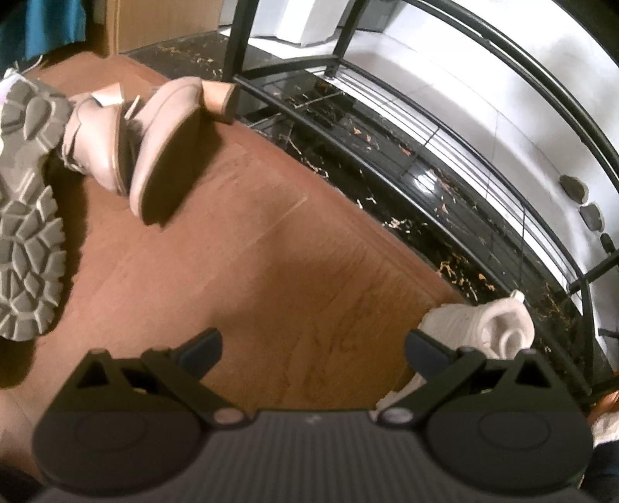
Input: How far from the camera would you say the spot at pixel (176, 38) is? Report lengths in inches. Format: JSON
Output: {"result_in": 18.5}
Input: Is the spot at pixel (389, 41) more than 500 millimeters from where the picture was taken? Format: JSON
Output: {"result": true}
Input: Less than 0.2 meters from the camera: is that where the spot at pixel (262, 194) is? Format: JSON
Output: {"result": false}
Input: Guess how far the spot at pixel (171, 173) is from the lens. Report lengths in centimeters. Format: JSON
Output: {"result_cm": 22.3}
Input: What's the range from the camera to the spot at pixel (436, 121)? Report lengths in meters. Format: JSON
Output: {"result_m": 0.459}
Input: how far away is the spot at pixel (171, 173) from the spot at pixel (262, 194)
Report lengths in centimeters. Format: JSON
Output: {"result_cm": 10.4}
